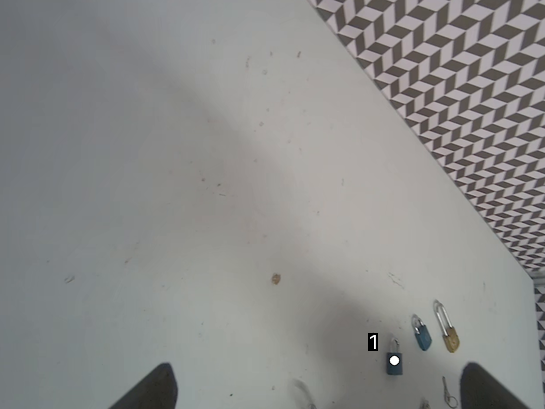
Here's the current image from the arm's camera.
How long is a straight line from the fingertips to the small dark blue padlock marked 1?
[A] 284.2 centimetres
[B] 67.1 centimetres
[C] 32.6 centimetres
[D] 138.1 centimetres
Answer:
[C]
